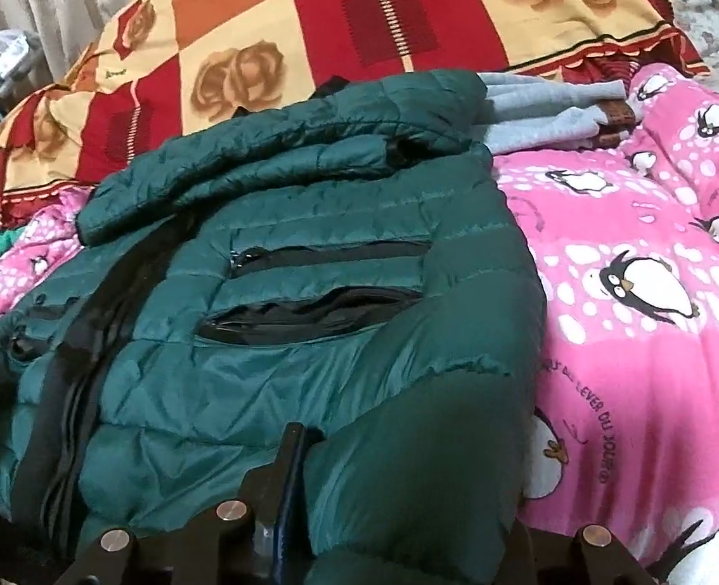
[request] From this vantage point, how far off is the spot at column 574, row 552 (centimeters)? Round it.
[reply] 6 centimeters
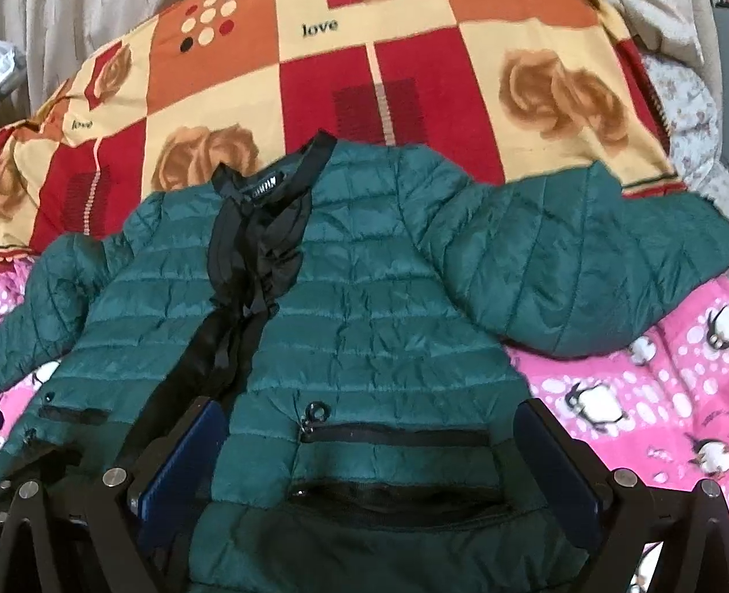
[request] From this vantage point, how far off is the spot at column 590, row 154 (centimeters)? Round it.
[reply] 35 centimeters
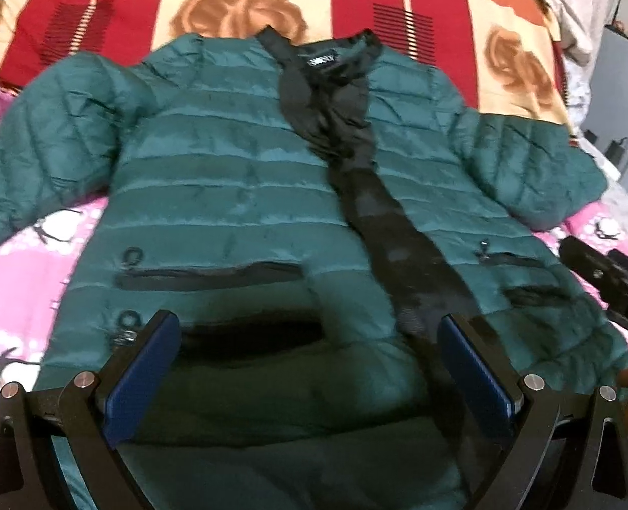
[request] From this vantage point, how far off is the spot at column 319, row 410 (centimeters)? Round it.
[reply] 12 centimeters
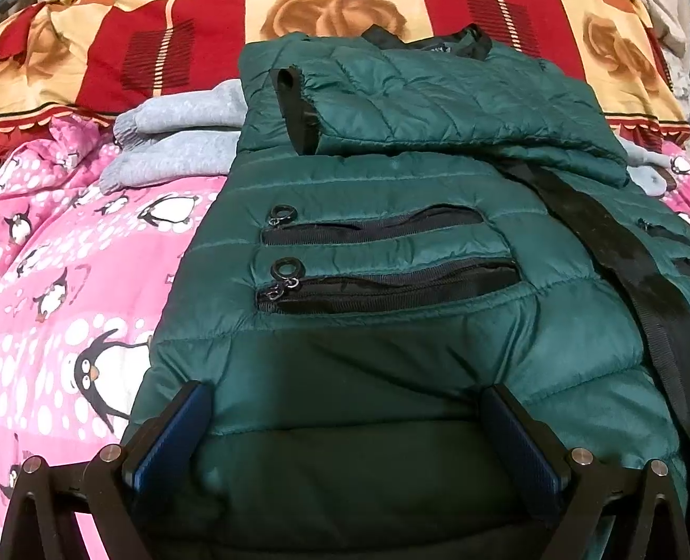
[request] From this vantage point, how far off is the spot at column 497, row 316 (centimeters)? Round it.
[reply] 10 centimeters
